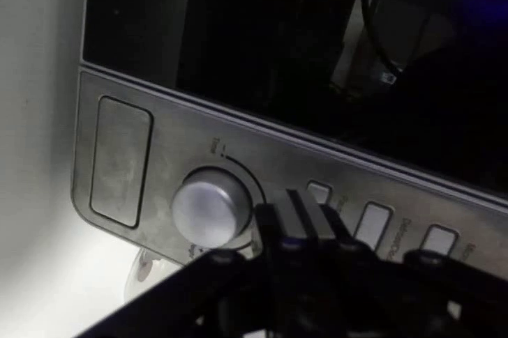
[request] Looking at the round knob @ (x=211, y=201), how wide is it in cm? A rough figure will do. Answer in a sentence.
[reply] To grasp the round knob @ (x=211, y=201), the gripper must open about 3 cm.
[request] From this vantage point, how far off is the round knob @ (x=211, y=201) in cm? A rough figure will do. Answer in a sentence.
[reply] The distance between the lens and the round knob @ (x=211, y=201) is 20 cm.
